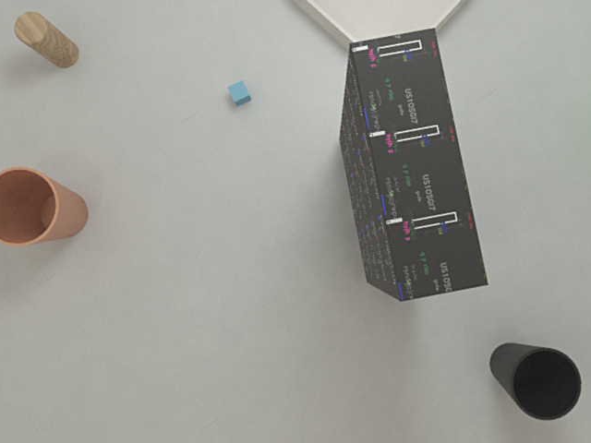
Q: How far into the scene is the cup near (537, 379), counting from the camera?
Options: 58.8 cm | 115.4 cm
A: 58.8 cm
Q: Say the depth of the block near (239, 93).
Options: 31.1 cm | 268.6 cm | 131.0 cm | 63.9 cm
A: 63.9 cm
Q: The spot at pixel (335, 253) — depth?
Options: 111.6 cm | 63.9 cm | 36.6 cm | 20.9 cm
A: 63.9 cm
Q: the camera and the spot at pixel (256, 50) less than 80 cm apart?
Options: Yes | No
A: Yes
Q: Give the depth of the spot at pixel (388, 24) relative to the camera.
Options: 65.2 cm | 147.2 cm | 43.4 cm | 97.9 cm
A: 65.2 cm
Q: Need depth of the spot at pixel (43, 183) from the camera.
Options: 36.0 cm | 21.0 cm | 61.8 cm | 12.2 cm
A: 61.8 cm
